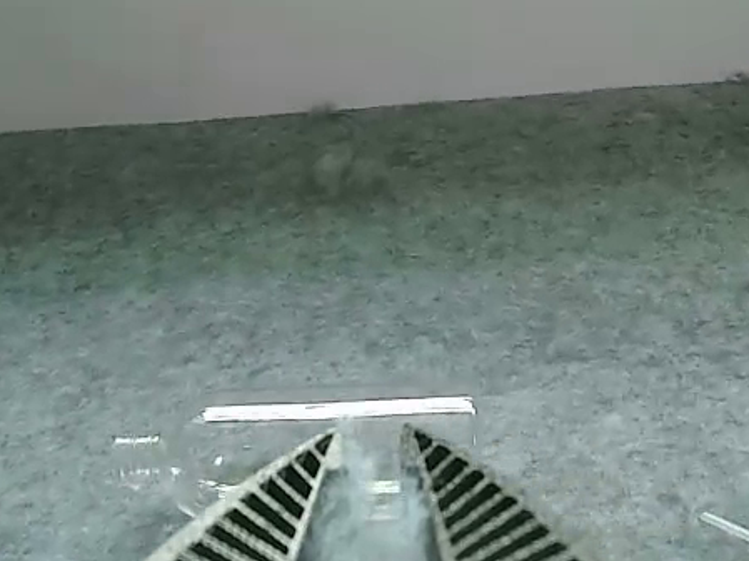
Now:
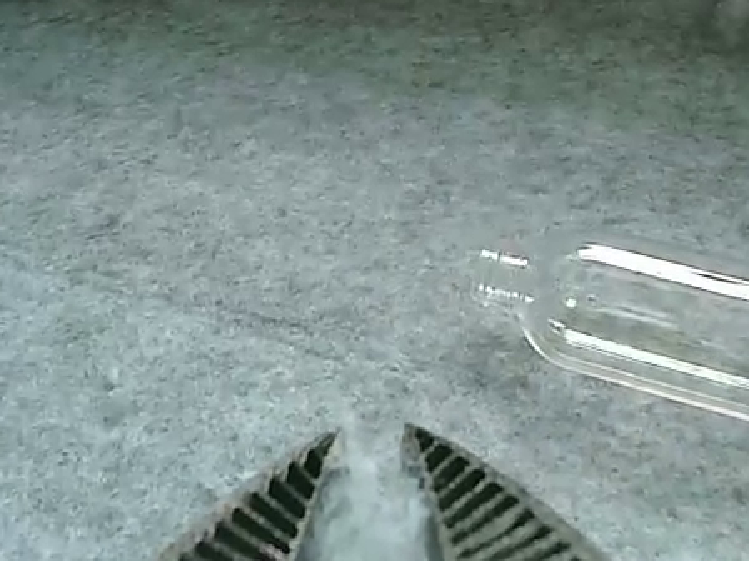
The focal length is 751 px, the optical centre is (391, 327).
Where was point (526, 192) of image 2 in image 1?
[177, 366]
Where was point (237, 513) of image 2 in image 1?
on the gripper
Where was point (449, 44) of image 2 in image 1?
[91, 246]
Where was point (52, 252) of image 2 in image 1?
out of view
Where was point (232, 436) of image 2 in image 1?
out of view
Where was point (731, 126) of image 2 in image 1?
[347, 261]
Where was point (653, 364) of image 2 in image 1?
hidden
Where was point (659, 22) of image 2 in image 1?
[277, 188]
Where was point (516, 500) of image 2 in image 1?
on the gripper
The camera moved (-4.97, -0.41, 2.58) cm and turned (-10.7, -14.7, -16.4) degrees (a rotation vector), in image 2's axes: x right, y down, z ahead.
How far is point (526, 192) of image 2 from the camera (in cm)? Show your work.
In image 1: (177, 366)
Lens distortion: small
With the camera's turn undone = (177, 366) rotated by (10.7, 14.7, 16.4) degrees = (389, 194)
Parallax in x = 389 − 526 = -137 px
Pixels from centre = 389 − 391 = -2 px
Depth = (focal length × move right − pixels from centre × move ahead) ÷ parallax = (751 × (-4.97) − (-2) × 2.58) ÷ (-137) = (-3732.47 − (-5.16)) ÷ (-137) = -3727.31 ÷ (-137) = 27.2 cm
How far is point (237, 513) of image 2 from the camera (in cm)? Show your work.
In image 1: it moves with the camera, so can't triangulate
Estimated depth ≈ 10.8 cm
